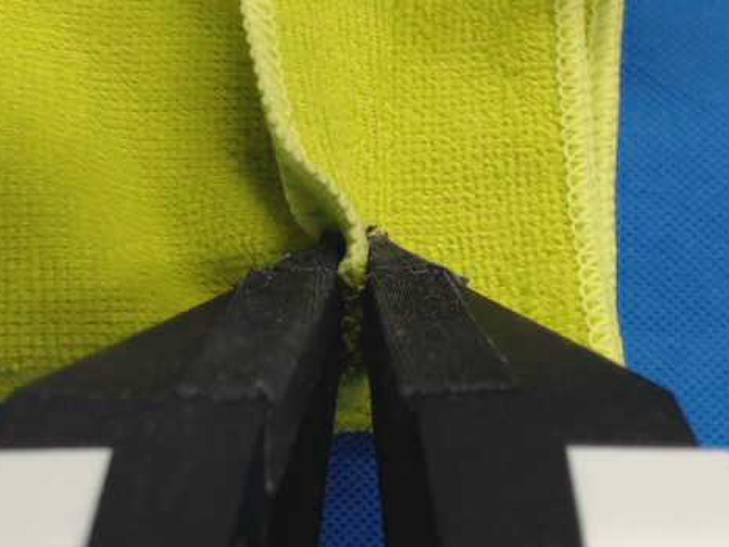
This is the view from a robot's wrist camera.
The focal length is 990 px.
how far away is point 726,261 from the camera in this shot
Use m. About 0.144 m
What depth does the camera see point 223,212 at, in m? About 0.137 m
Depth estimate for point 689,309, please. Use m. About 0.142 m
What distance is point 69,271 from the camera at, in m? About 0.127 m
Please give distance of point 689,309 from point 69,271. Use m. About 0.086 m
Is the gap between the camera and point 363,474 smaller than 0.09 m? No
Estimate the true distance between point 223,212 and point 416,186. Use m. About 0.027 m
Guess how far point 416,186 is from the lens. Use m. About 0.138 m
